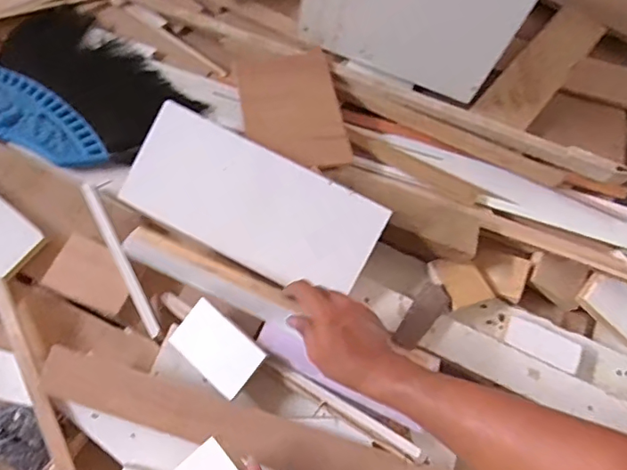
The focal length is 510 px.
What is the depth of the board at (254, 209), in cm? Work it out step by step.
Edge pixels: (137, 153), (365, 266)
True size ~ 33.3 cm
Size in the image = sqrt((365 - 137)**2 + (266 - 153)**2) = 254 px
Depth = focal length * true size / size in the image = 510 * 33.3 / 254 = 66.9 cm
